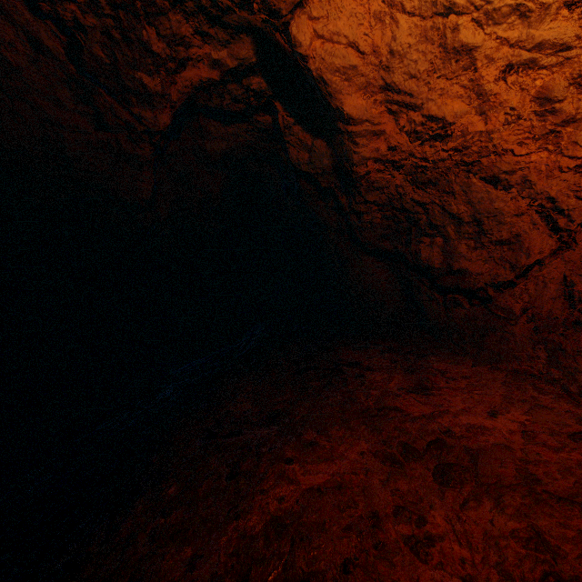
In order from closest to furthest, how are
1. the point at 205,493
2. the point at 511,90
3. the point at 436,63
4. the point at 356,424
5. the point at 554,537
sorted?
the point at 554,537 < the point at 205,493 < the point at 356,424 < the point at 511,90 < the point at 436,63

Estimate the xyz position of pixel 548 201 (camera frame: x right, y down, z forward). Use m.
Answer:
(2.29, -0.80, 2.58)

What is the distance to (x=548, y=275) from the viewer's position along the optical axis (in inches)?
99.4

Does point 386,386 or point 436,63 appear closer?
point 386,386

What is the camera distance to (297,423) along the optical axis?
95.6 inches

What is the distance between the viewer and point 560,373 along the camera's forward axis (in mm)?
2205

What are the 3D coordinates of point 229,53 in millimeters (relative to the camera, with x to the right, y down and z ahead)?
(-705, -2731, 3342)

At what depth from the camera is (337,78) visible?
3.23 metres

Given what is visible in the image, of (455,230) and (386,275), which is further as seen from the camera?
(386,275)

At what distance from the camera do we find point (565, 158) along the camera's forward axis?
8.09 feet

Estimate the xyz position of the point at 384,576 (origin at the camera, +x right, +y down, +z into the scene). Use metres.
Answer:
(0.41, 1.26, 1.28)

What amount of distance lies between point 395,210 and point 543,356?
230cm

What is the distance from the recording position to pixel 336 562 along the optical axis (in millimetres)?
1354

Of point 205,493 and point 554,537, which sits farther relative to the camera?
point 205,493

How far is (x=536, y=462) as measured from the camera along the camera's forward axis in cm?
163

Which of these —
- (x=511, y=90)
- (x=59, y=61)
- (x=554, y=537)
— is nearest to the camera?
(x=554, y=537)

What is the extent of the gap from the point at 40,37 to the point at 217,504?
4.43m

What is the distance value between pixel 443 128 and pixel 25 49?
428cm

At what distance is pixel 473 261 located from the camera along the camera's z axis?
3107 millimetres

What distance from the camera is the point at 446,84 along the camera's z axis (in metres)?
2.85

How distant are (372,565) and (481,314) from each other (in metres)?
2.48

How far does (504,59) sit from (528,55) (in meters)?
0.17

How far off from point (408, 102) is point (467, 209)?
4.37 ft
